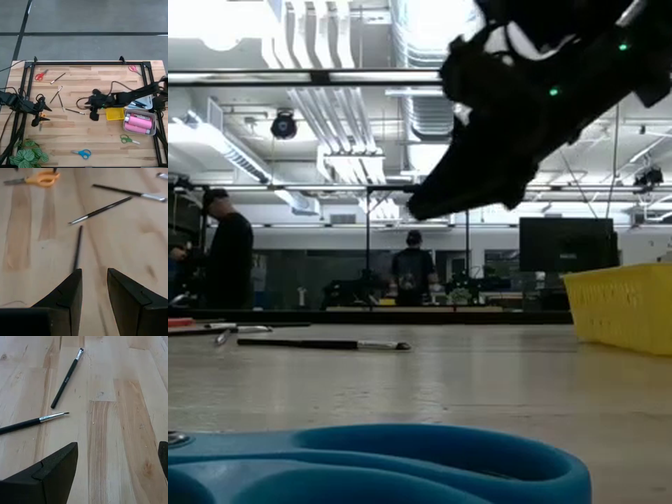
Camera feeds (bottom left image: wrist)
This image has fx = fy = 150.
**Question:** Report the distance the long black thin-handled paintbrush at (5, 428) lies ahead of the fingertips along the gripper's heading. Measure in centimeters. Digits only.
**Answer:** 5.5

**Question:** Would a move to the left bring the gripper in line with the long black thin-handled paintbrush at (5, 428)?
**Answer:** yes

